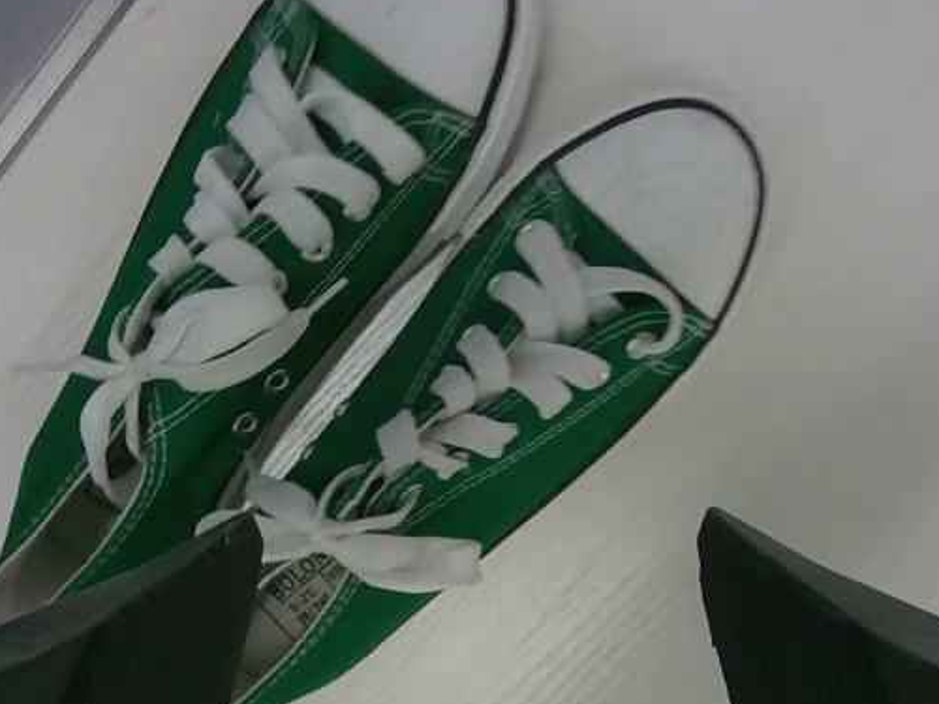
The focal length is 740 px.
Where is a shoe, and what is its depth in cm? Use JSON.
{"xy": [581, 291], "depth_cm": 21.7}
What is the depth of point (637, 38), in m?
0.258
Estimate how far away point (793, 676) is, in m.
0.103
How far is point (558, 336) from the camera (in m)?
0.221
